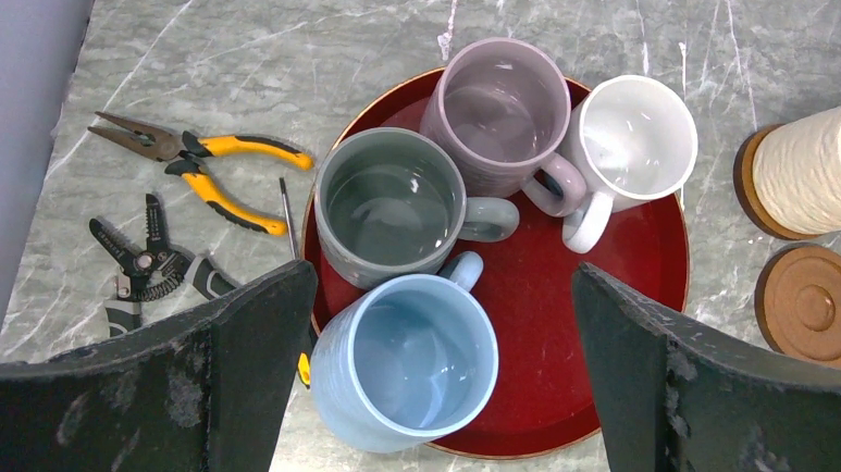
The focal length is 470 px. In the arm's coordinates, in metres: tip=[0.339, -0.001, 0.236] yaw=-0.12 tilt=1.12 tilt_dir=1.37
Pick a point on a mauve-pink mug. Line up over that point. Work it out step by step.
Mauve-pink mug: pixel (497, 110)
Where the gripper would land: (407, 294)
Offset right in the image: about 0.071 m
Offset up in the image: about 0.153 m
Image right, in the arm's axes = (cos(yaw), sin(yaw)) = (cos(-0.12), sin(-0.12)) = (0.993, -0.120)
Image up, in the arm's axes = (-sin(yaw), cos(yaw)) = (0.120, 0.993)
Move = offset right * image right + offset up * image up = 0.071 * (0.993, -0.120) + 0.153 * (0.120, 0.993) = (0.089, 0.143) m
Target = tip + move = (0.339, -0.001) + (0.089, 0.143) = (0.428, 0.142) m
Distance to move = sqrt(0.089^2 + 0.143^2) = 0.168 m
Lined up already (within 0.02 m)? 0.168 >= 0.02, so no
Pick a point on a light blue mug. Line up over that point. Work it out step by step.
Light blue mug: pixel (405, 360)
Where the gripper would land: (407, 294)
Offset right in the image: about 0.003 m
Offset up in the image: about -0.045 m
Image right, in the arm's axes = (cos(yaw), sin(yaw)) = (cos(-0.12), sin(-0.12)) = (0.993, -0.120)
Image up, in the arm's axes = (-sin(yaw), cos(yaw)) = (0.120, 0.993)
Move = offset right * image right + offset up * image up = 0.003 * (0.993, -0.120) + (-0.045) * (0.120, 0.993) = (-0.002, -0.045) m
Target = tip + move = (0.339, -0.001) + (-0.002, -0.045) = (0.337, -0.046) m
Distance to move = sqrt((-0.002)^2 + (-0.045)^2) = 0.045 m
Lined up already (within 0.02 m)? 0.045 >= 0.02, so no
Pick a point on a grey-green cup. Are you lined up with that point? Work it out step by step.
Grey-green cup: pixel (395, 210)
Where the gripper would land: (407, 294)
Offset right in the image: about -0.008 m
Offset up in the image: about 0.067 m
Image right, in the arm's axes = (cos(yaw), sin(yaw)) = (cos(-0.12), sin(-0.12)) = (0.993, -0.120)
Image up, in the arm's axes = (-sin(yaw), cos(yaw)) = (0.120, 0.993)
Move = offset right * image right + offset up * image up = -0.008 * (0.993, -0.120) + 0.067 * (0.120, 0.993) = (0.000, 0.067) m
Target = tip + move = (0.339, -0.001) + (0.000, 0.067) = (0.339, 0.066) m
Distance to move = sqrt(0.000^2 + 0.067^2) = 0.067 m
Lined up (within 0.02 m)? 0.067 >= 0.02, so no
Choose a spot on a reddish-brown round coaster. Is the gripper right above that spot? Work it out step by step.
Reddish-brown round coaster: pixel (815, 317)
Where the gripper would land: (407, 294)
Offset right in the image: about 0.365 m
Offset up in the image: about -0.010 m
Image right, in the arm's axes = (cos(yaw), sin(yaw)) = (cos(-0.12), sin(-0.12)) = (0.993, -0.120)
Image up, in the arm's axes = (-sin(yaw), cos(yaw)) = (0.120, 0.993)
Move = offset right * image right + offset up * image up = 0.365 * (0.993, -0.120) + (-0.010) * (0.120, 0.993) = (0.361, -0.054) m
Target = tip + move = (0.339, -0.001) + (0.361, -0.054) = (0.700, -0.055) m
Distance to move = sqrt(0.361^2 + (-0.054)^2) = 0.365 m
Lined up (within 0.02 m)? 0.365 >= 0.02, so no
